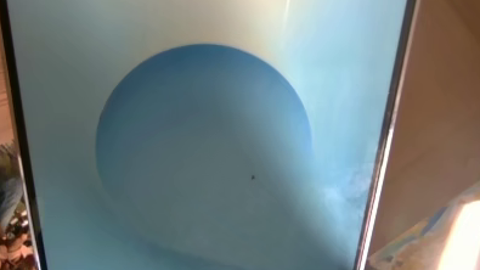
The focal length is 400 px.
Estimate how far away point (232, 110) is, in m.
0.072
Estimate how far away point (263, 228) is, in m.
0.080
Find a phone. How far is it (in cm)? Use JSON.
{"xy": [204, 65], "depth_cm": 6.9}
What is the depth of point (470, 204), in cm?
213.2
